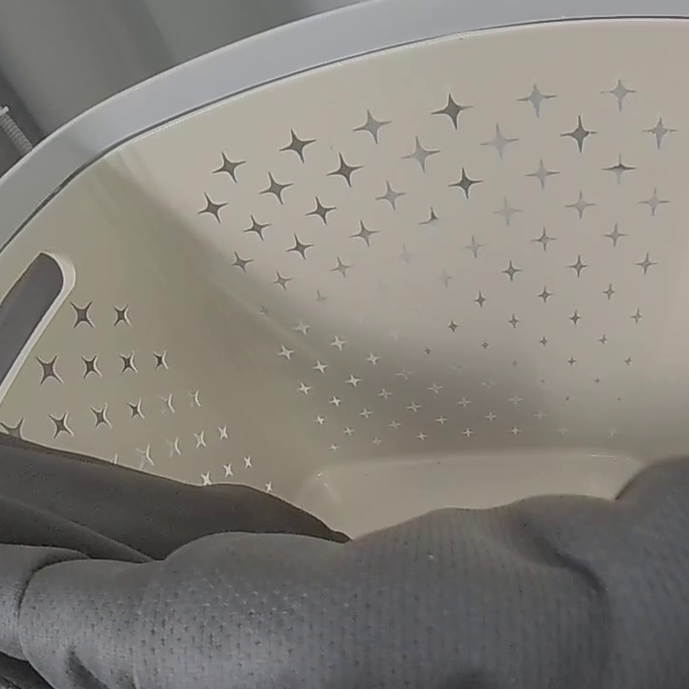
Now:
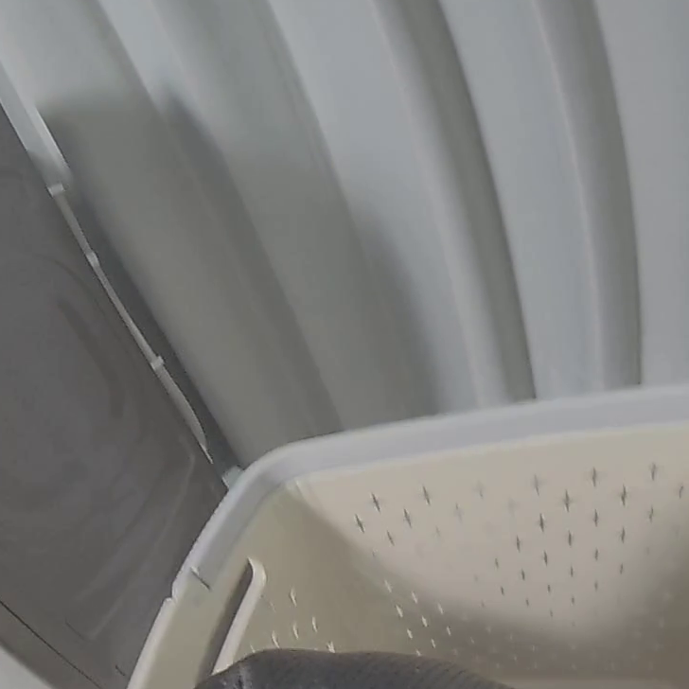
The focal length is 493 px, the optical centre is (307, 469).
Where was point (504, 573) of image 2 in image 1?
[419, 276]
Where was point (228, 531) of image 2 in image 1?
[15, 206]
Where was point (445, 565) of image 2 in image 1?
[337, 268]
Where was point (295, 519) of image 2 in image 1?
[122, 205]
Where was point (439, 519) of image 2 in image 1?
[320, 185]
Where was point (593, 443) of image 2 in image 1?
[530, 43]
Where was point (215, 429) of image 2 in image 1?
hidden
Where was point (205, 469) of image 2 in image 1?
hidden
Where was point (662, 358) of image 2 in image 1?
hidden
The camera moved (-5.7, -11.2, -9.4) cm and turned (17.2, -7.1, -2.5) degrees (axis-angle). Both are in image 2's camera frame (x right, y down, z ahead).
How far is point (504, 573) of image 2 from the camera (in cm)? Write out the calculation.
Same point in image 1: (419, 276)
Lens distortion: too large to triangulate
Depth by eye ≈ 38.7 cm
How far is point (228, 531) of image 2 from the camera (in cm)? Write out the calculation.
Same point in image 1: (15, 206)
Lens distortion: too large to triangulate
Depth by eye ≈ 34.2 cm
